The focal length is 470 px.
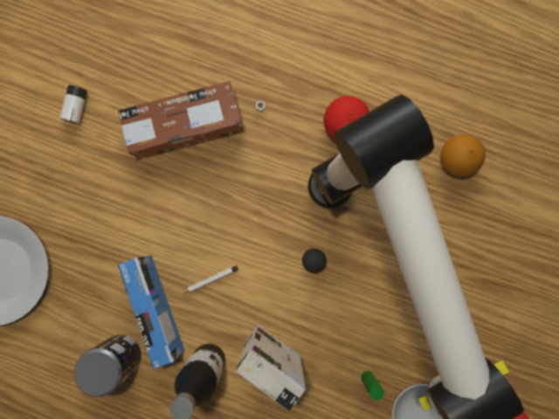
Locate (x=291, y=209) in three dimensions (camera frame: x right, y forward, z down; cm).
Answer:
(2.1, 84.5, 0.1)

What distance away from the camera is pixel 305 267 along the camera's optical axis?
0.81 m

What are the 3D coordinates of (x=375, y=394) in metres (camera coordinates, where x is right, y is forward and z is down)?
(0.152, 0.749, 0.295)

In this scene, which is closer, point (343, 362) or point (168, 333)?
point (168, 333)

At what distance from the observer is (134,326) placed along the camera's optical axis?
0.83 meters

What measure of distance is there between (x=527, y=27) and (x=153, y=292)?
0.81 m

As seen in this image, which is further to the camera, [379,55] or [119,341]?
[379,55]

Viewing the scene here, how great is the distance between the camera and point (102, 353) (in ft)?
2.38

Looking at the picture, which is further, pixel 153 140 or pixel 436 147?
pixel 436 147

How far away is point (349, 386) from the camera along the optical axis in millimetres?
829

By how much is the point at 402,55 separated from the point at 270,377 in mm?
602

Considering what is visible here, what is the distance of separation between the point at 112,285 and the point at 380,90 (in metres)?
0.59

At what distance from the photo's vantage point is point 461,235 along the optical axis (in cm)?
84.2

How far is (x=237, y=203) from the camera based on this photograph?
2.775 feet

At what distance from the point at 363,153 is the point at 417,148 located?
0.158 feet

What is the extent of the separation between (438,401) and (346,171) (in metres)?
0.25

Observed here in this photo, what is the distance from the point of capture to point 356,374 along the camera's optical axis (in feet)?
2.72

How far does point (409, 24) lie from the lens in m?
0.86

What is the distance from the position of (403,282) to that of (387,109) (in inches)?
19.90

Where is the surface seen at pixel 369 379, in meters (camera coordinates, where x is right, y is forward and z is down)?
(0.149, 0.786, 0.283)

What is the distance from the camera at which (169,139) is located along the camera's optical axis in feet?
2.58
